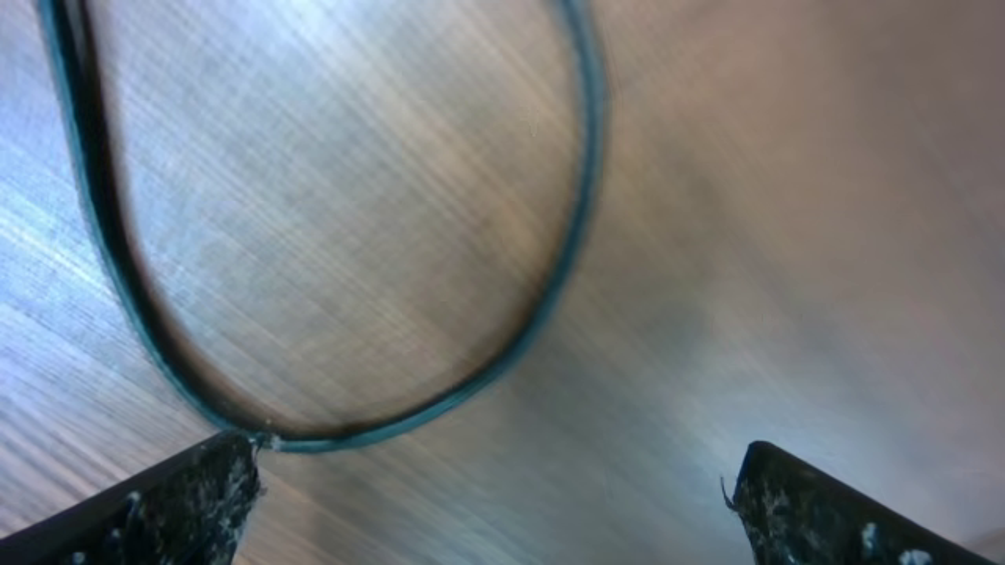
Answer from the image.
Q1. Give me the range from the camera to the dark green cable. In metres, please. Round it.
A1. Approximately 0.12 m

